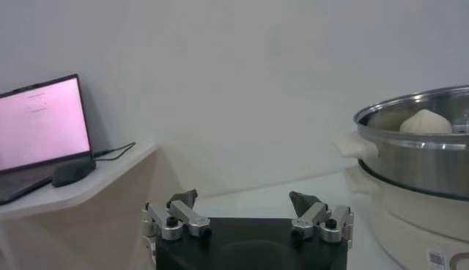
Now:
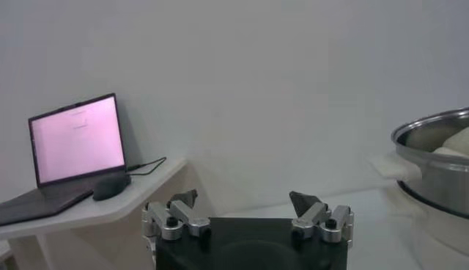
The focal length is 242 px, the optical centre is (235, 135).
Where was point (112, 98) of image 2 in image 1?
[74, 80]
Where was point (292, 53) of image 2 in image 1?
[263, 37]
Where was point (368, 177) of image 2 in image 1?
[335, 160]
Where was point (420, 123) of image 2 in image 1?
[380, 106]
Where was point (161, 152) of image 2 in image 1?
[129, 137]
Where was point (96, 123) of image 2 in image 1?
[57, 106]
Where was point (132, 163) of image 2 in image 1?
[98, 148]
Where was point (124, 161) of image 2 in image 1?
[90, 147]
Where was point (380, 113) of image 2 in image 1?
[347, 98]
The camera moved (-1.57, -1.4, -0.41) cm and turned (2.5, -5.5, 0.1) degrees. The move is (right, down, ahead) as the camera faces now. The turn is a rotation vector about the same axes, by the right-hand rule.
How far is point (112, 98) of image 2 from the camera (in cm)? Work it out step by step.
Match in image 1: (74, 80)
Lens distortion: small
With the camera's turn undone = (74, 80) rotated by (-2.5, 5.5, -0.1) degrees = (107, 94)
Parallax in x = 107 - 112 = -5 px, too small to triangulate
Depth by eye ≈ 72.7 cm
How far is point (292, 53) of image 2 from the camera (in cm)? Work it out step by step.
Match in image 1: (263, 37)
Lens distortion: small
With the camera's turn undone = (263, 37) rotated by (-2.5, 5.5, -0.1) degrees = (286, 48)
Parallax in x = 286 - 292 = -6 px, too small to triangulate
Depth by eye ≈ 63.9 cm
